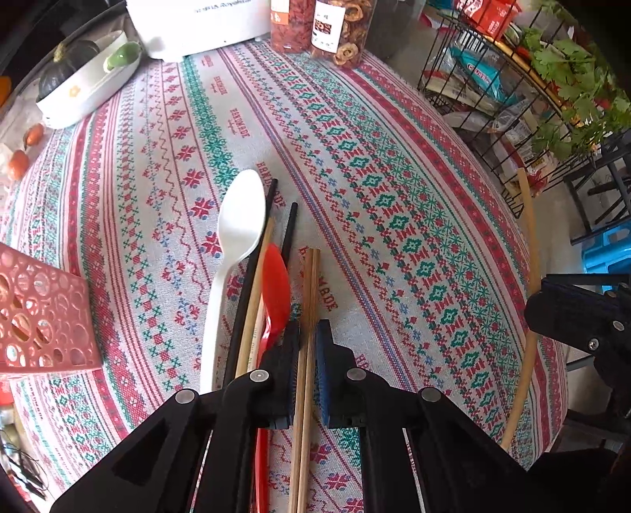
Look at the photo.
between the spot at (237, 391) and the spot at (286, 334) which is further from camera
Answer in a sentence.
Of the spot at (237, 391) and the spot at (286, 334), the one farther from the camera is the spot at (286, 334).

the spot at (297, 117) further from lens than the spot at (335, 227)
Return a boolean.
True

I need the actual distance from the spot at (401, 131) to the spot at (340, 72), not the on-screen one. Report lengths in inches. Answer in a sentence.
Going straight from the spot at (401, 131) to the spot at (340, 72) covers 4.2 inches.

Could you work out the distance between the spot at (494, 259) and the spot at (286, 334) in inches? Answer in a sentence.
The real-world distance between the spot at (494, 259) and the spot at (286, 334) is approximately 6.6 inches.

